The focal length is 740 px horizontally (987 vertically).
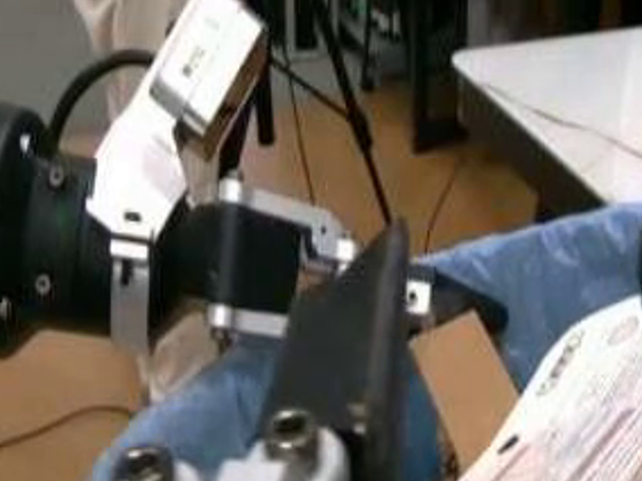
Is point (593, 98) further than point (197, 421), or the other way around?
point (593, 98)

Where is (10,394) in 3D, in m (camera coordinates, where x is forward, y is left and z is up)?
(1.811, 0.697, -0.266)

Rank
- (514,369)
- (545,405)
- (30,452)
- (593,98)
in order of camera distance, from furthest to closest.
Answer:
(30,452)
(593,98)
(514,369)
(545,405)

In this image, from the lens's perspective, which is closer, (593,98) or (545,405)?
(545,405)

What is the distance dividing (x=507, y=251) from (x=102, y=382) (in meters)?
1.61

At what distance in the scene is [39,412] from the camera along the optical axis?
69.15 inches

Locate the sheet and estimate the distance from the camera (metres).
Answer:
(636, 439), 0.219 metres

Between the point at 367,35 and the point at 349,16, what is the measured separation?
345mm

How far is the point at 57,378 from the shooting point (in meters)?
1.84

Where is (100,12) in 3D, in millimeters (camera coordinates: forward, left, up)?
(1193, 326, 258)

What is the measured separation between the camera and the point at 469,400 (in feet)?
0.94

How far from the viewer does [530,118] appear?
670 mm

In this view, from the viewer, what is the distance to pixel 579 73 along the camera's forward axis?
2.445 feet

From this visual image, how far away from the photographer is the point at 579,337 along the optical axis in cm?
28.9

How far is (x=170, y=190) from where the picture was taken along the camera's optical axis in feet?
0.99

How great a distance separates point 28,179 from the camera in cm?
31.2

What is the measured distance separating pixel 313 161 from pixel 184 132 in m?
2.35

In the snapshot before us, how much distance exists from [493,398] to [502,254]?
2.64 inches
